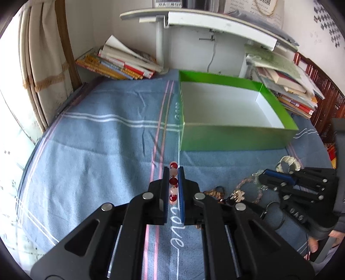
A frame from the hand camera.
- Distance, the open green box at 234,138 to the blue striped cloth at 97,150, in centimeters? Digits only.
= 26
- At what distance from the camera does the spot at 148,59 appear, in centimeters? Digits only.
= 43
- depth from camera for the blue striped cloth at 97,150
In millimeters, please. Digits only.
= 238
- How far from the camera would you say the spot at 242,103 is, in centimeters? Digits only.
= 36
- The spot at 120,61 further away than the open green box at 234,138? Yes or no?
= Yes
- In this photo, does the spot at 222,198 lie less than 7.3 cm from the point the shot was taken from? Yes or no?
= No
